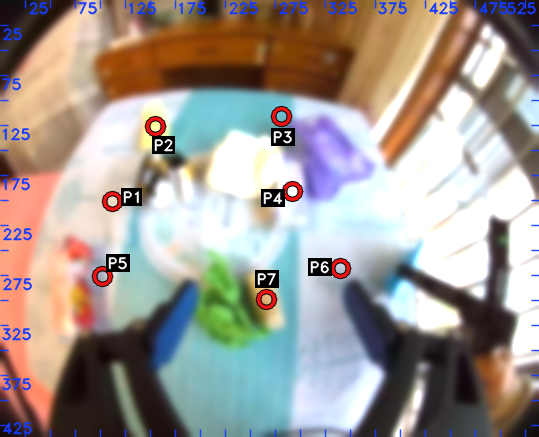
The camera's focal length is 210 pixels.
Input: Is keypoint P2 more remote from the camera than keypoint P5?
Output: yes
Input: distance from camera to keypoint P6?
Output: 24.9 cm
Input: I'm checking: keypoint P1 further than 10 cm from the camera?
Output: yes
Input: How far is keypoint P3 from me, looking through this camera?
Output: 35.6 cm
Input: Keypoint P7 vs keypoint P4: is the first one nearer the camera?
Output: yes
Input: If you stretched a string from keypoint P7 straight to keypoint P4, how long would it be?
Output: 12.8 cm
